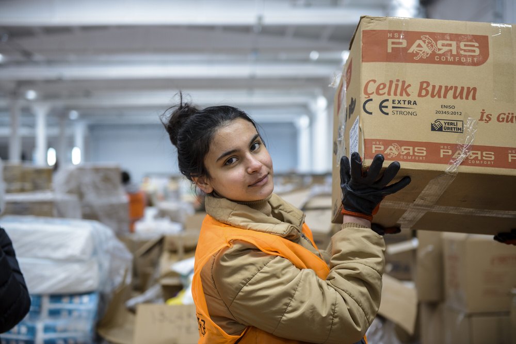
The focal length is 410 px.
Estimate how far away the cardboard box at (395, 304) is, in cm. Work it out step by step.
Opposite edges: (408, 281), (408, 334)
True span ≈ 34.5 cm
Span in pixels = 334 - 281 = 53 px
Distance = focal length · true span / span in pixels = 410 · 34.5 / 53 = 266.9 cm
